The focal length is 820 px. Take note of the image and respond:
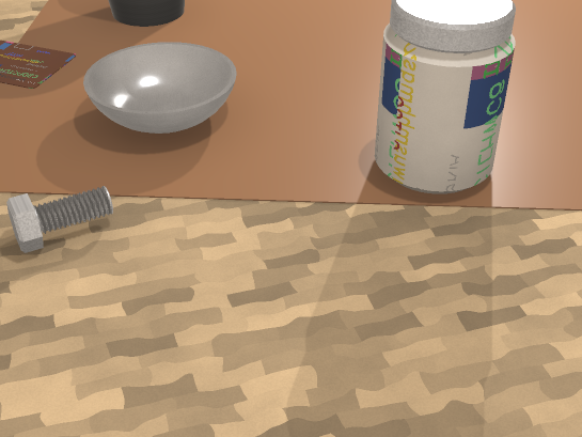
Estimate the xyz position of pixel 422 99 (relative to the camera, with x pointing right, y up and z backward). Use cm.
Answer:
(6.6, 6.0, -41.4)

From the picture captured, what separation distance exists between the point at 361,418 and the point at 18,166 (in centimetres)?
25.9

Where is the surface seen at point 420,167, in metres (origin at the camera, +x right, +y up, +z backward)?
(0.069, 0.027, -0.438)

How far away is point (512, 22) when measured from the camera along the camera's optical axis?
0.41 meters

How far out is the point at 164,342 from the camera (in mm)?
365

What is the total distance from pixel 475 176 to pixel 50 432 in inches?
9.96

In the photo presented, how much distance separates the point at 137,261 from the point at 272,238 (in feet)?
0.23

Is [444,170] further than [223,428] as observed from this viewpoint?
Yes

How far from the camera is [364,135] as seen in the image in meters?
0.50

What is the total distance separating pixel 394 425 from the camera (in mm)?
329

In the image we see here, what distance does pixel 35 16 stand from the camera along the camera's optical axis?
641mm

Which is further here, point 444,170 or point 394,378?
point 444,170

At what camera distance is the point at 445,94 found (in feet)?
1.34

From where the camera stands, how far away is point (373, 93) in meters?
0.54

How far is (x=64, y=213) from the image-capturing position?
414 mm

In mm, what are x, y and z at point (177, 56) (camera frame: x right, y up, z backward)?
(-75, 107, -539)

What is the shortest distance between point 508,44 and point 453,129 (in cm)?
5.0

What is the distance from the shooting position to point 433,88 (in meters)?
0.41

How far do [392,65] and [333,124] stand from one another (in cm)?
9.8

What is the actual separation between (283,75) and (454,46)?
188 mm
